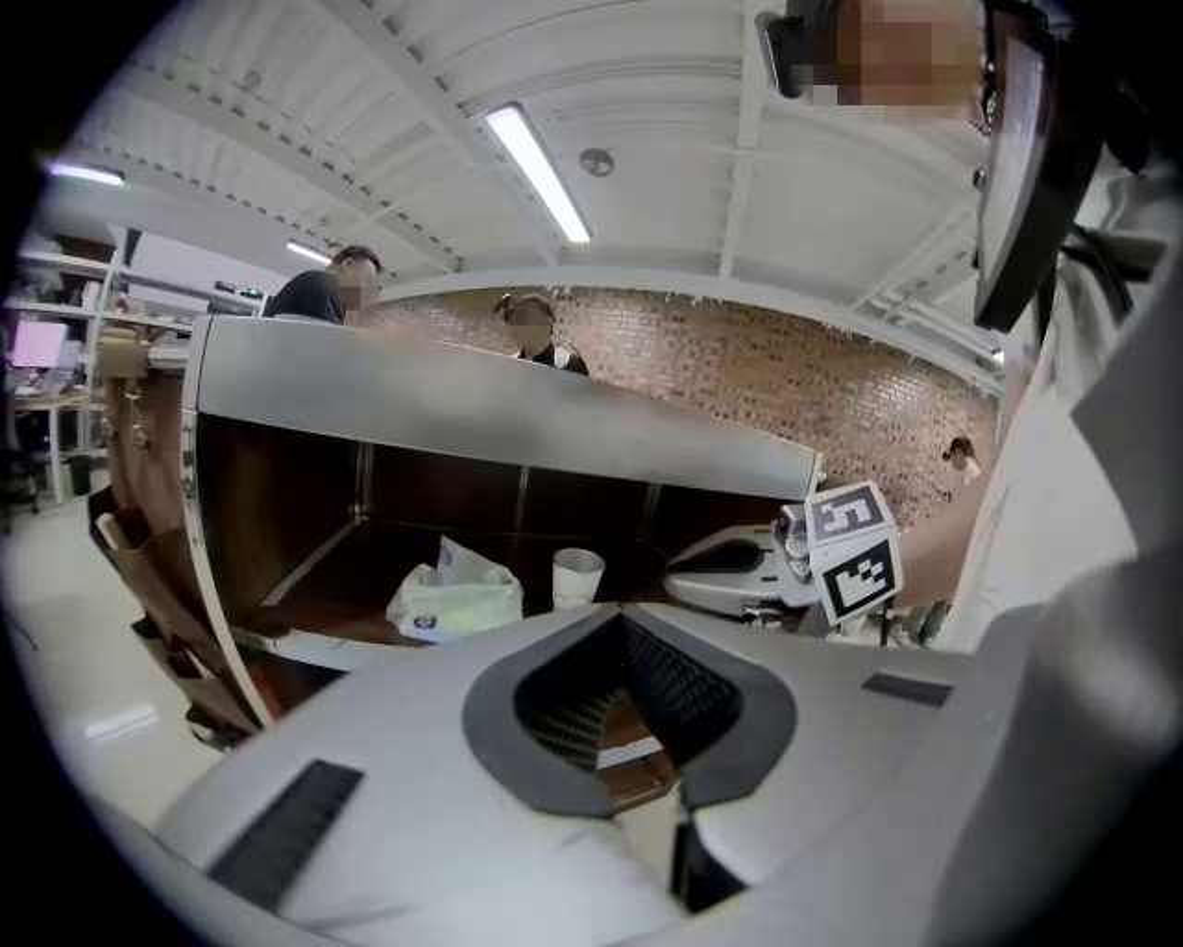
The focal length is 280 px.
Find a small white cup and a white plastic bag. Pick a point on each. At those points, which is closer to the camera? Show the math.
Small white cup: at (577, 578), depth ≈ 34.7 cm
White plastic bag: at (451, 598), depth ≈ 28.8 cm
Compare the depths: 28.8 < 34.7
Closer to the camera: white plastic bag
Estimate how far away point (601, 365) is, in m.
2.353
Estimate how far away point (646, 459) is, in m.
0.263
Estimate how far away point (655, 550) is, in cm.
69.4
